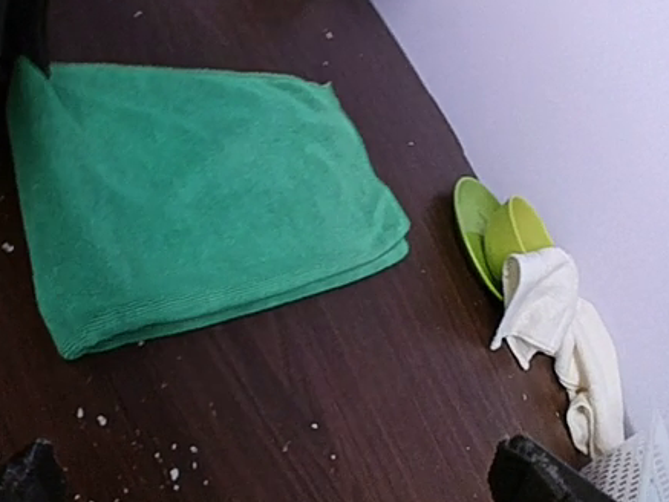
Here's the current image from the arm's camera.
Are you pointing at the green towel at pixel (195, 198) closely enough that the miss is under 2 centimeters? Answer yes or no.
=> no
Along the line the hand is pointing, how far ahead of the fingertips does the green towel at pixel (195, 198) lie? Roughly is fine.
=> 18 centimeters
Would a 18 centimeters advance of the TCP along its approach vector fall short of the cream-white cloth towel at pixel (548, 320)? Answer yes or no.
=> yes
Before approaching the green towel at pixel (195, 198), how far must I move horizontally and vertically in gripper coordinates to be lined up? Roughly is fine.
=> 4 centimeters to the left, 2 centimeters down
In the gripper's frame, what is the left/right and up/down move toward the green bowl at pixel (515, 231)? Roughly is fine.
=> 22 centimeters to the right, 12 centimeters down
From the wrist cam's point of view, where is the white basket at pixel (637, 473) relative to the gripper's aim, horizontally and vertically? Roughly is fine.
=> 32 centimeters to the right, 27 centimeters down
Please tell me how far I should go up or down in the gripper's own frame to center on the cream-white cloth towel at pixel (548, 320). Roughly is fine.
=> 19 centimeters down
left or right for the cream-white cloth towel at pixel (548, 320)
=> right
